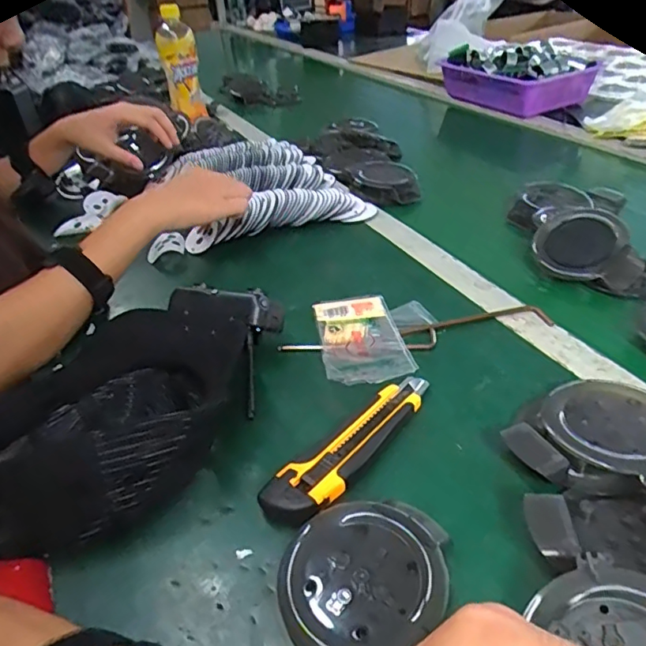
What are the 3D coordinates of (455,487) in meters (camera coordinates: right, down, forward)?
(0.088, 0.109, 0.360)

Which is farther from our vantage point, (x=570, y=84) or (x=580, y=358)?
(x=570, y=84)

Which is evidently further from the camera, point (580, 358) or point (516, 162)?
point (516, 162)

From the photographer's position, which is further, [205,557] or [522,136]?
[522,136]

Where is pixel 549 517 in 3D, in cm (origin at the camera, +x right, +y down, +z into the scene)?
(12.9, 11.1, 30.8)

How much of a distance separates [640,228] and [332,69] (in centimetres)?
118.9

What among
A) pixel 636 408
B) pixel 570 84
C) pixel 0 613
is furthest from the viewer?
pixel 570 84

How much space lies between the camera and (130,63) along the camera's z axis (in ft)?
4.973

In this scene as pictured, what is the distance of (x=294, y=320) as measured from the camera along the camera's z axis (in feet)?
1.699

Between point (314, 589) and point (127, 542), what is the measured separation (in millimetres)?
119

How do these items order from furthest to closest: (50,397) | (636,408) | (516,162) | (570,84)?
(516,162), (570,84), (50,397), (636,408)

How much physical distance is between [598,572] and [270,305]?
29.6 cm

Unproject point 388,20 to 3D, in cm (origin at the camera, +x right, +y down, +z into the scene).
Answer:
(20.9, -97.2, 174.1)

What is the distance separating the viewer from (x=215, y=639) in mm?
290

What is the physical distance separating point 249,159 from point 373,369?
1.422 feet

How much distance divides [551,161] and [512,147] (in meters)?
0.077

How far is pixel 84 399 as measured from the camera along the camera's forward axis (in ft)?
1.332

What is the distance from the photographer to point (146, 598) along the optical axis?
0.311 metres

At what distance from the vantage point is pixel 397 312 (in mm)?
509

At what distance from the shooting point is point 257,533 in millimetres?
336

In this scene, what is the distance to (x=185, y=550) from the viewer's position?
32.6cm

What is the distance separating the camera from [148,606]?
30.8 centimetres

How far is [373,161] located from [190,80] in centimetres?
40.1
